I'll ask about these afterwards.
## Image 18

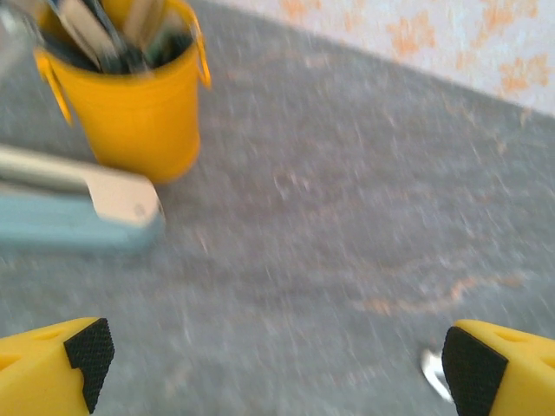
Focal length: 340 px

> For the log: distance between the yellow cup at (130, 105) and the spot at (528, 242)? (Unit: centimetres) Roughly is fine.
As the crow flies, the yellow cup at (130, 105) to the spot at (528, 242) is 38 centimetres.
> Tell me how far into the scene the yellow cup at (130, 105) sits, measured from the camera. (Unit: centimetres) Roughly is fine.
In this image, the depth of the yellow cup at (130, 105) is roughly 21 centimetres.
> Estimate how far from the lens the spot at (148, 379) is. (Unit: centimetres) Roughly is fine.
The spot at (148, 379) appears at a camera distance of 23 centimetres.
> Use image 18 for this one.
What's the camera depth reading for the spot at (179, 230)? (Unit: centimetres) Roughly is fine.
Along the camera's viewing axis, the spot at (179, 230) is 28 centimetres out.
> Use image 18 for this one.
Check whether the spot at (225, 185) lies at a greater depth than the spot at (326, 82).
No
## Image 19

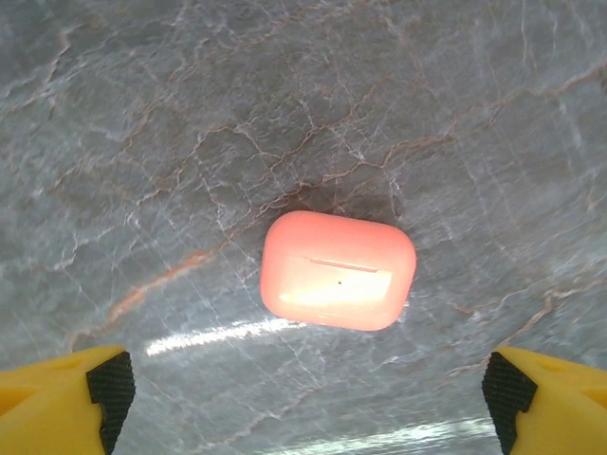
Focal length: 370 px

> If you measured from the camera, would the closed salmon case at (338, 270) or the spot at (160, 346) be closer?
Between the closed salmon case at (338, 270) and the spot at (160, 346), the lens is nearest to the closed salmon case at (338, 270).
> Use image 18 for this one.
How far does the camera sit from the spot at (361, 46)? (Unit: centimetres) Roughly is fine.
The distance between the lens and the spot at (361, 46) is 42 centimetres.
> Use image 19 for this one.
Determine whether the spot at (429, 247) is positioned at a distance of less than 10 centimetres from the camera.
No
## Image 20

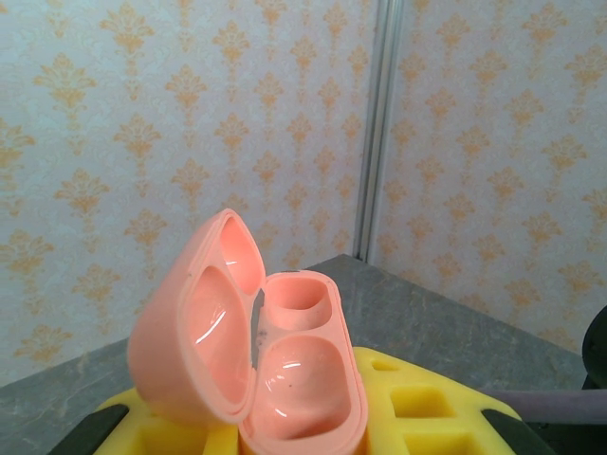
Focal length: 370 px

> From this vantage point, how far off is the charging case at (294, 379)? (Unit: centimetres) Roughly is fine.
Relative to the camera, the charging case at (294, 379) sits at a depth of 7 centimetres.
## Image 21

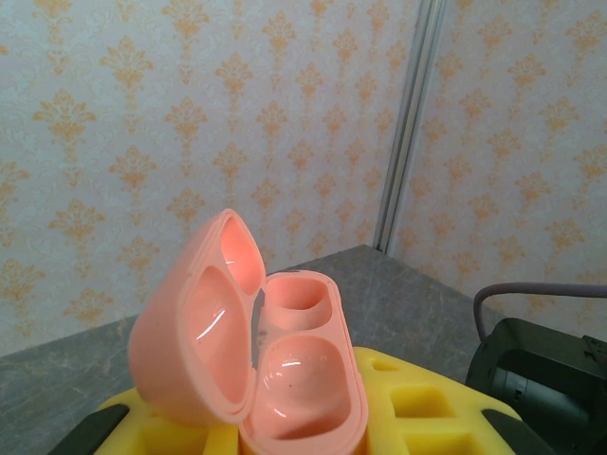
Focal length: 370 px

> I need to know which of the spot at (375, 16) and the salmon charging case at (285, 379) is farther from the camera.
Of the pair the spot at (375, 16) and the salmon charging case at (285, 379), the one farther out is the spot at (375, 16).
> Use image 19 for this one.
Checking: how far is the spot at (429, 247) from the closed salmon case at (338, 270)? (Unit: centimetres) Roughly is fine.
Measured in 3D, the distance from the spot at (429, 247) to the closed salmon case at (338, 270) is 5 centimetres.
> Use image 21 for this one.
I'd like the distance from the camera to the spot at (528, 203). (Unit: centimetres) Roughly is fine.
The spot at (528, 203) appears at a camera distance of 66 centimetres.
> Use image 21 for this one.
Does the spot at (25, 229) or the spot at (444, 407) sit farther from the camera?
Out of the spot at (25, 229) and the spot at (444, 407), the one further from the camera is the spot at (25, 229).
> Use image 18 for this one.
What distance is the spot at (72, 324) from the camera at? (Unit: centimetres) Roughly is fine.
The camera is separated from the spot at (72, 324) by 9 centimetres.
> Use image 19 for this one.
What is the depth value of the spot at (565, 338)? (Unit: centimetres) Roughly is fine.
The z-distance from the camera to the spot at (565, 338) is 17 centimetres.
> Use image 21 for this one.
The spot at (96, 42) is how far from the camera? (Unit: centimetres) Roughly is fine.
Relative to the camera, the spot at (96, 42) sits at a depth of 40 centimetres.
